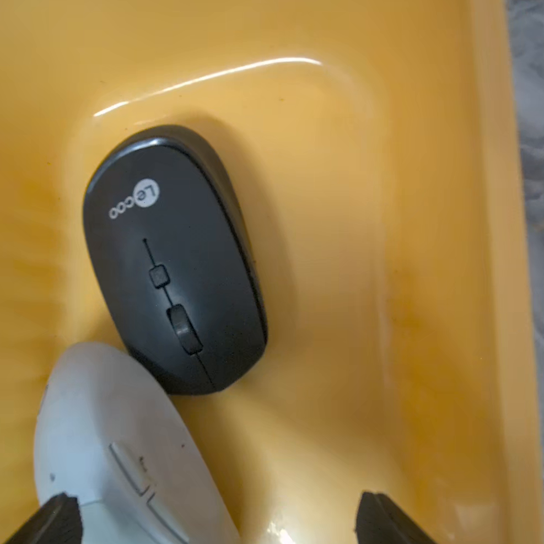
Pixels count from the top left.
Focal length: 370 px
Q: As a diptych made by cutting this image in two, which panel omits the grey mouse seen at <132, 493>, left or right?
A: right
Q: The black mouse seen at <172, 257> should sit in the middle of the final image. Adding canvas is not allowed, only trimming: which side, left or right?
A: right
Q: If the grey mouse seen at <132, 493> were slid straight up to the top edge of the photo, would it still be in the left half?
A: yes
